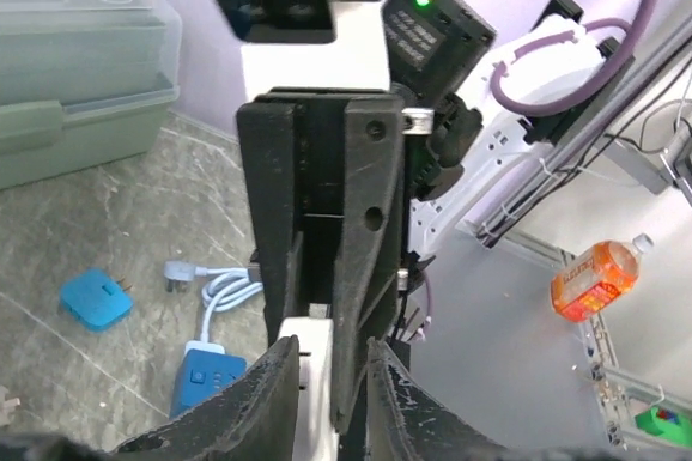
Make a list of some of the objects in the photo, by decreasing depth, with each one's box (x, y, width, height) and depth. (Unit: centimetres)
orange drink bottle: [551, 233, 103, 89]; 90.5 cm
blue plug adapter: [60, 268, 73, 64]; 56.6 cm

